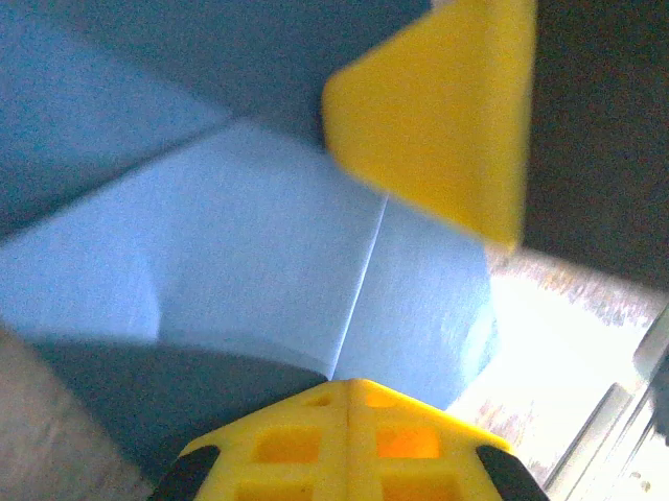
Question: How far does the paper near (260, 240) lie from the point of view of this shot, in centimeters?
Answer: 7.5 centimetres

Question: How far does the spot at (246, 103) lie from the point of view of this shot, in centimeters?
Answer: 6.9 centimetres

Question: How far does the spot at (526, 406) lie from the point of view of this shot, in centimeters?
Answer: 14.8 centimetres

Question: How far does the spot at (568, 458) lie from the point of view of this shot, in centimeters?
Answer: 18.2 centimetres

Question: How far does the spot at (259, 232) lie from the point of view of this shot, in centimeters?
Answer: 7.5 centimetres

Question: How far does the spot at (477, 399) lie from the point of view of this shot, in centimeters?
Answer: 12.8 centimetres

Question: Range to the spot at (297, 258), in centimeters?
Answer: 8.1 centimetres

